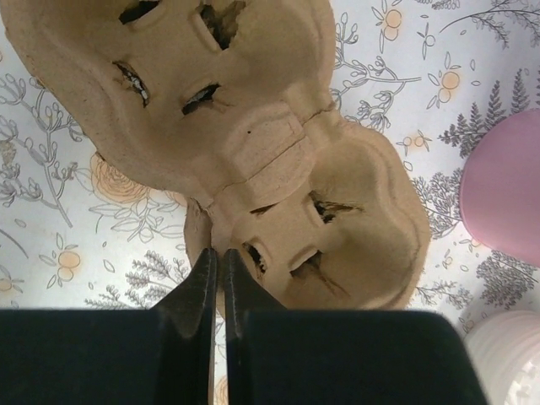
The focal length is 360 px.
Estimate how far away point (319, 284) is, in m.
0.19
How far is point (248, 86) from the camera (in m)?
0.15
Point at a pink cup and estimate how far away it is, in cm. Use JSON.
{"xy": [523, 172], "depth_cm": 21.7}
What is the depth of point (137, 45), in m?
0.14
